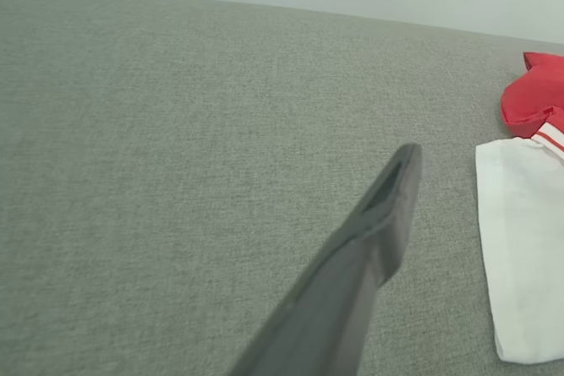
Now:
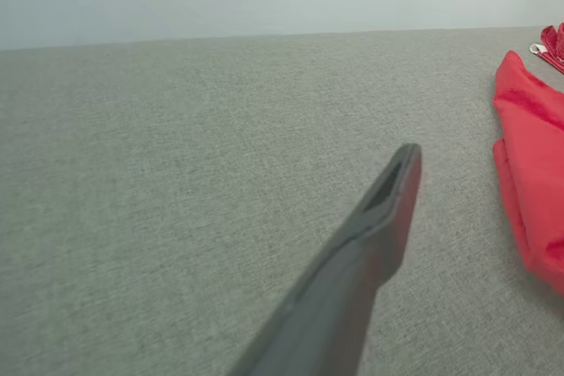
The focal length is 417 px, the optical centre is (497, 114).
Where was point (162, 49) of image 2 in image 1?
[393, 24]
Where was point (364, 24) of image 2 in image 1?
[513, 34]
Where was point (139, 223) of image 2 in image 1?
[404, 120]
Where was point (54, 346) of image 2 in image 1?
[368, 168]
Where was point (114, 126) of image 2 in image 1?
[380, 64]
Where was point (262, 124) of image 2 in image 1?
[465, 82]
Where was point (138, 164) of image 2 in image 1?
[397, 88]
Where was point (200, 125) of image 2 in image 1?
[429, 74]
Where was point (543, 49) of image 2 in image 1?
out of view
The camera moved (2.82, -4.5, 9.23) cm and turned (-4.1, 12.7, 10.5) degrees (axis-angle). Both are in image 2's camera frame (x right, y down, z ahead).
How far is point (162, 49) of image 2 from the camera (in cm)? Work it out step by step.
Same point in image 1: (393, 24)
Lens distortion: too large to triangulate
Estimated depth ≈ 29.7 cm
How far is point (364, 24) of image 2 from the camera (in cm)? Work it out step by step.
Same point in image 1: (513, 34)
Lens distortion: small
Without the rotation = (513, 34) rotated by (4.1, -12.7, -10.5) degrees = (401, 8)
Parallax in x = 401 - 364 = 37 px
Pixels from centre = 401 - 497 = -96 px
Depth = (focal length * move right - pixels from centre * move ahead) / parallax = (417 * 2.82 - (-96) * 9.23) / 37 = (1175.94 - (-886.08)) / 37 = 2062.02 / 37 = 55.7 cm
